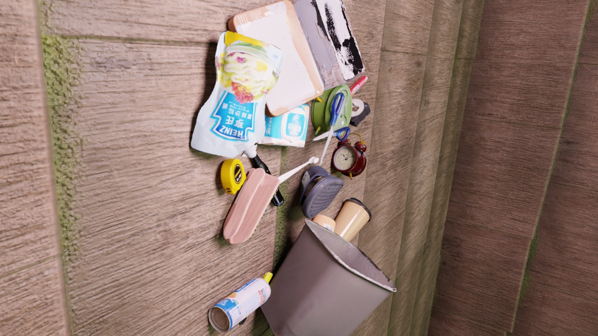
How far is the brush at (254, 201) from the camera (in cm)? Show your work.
Opposite edges: (267, 173), (229, 242)
Physical size parallel to the image plane: about 14.5 cm
Apparent size = sqrt((267 - 229)^2 + (242 - 173)^2) = 79 px
Focal length: about 430 px
Distance = focal length * physical size / apparent size = 430 * 14.5 / 79 = 78.9 cm
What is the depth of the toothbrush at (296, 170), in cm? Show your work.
Opposite edges: (278, 180), (318, 158)
Physical size parallel to the image plane: about 10.3 cm
Apparent size = sqrt((318 - 278)^2 + (180 - 158)^2) = 46 px
Distance = focal length * physical size / apparent size = 430 * 10.3 / 46 = 96.3 cm
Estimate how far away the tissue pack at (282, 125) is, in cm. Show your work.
Opposite edges: (259, 143), (308, 105)
Physical size parallel to the image plane: about 12.2 cm
Apparent size = sqrt((308 - 259)^2 + (143 - 105)^2) = 62 px
Distance = focal length * physical size / apparent size = 430 * 12.2 / 62 = 84.6 cm
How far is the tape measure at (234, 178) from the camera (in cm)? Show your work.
Opposite edges: (233, 158), (233, 194)
Physical size parallel to the image plane: about 6.3 cm
Apparent size = 194 - 158 = 36 px
Distance = focal length * physical size / apparent size = 430 * 6.3 / 36 = 75.2 cm
